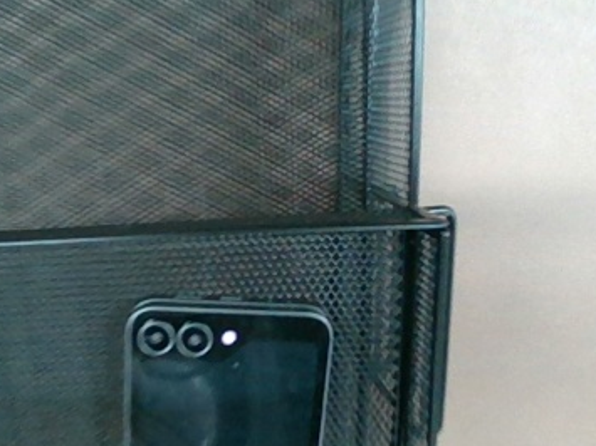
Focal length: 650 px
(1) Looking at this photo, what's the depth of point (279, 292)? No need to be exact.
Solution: 0.25m
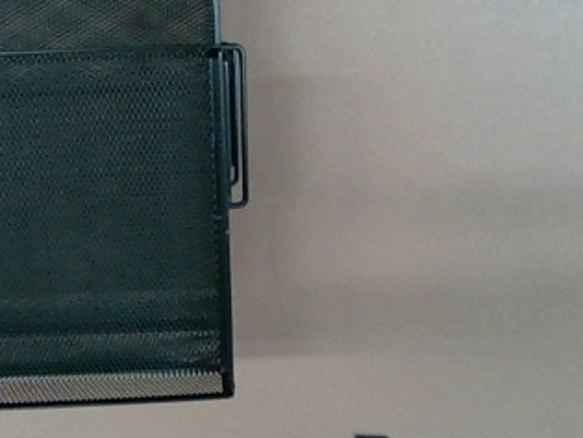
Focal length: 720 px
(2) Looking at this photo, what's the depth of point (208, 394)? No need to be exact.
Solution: 0.41m
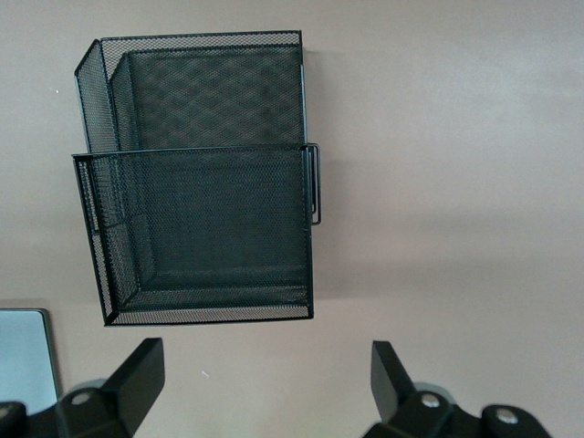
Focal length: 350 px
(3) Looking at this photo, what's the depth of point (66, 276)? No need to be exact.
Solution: 0.56m
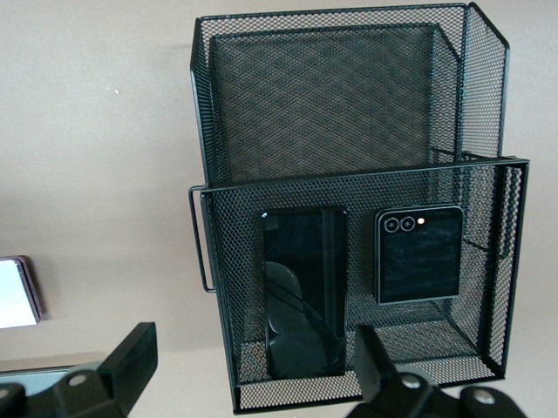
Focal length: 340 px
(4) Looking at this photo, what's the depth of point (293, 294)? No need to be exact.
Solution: 0.28m
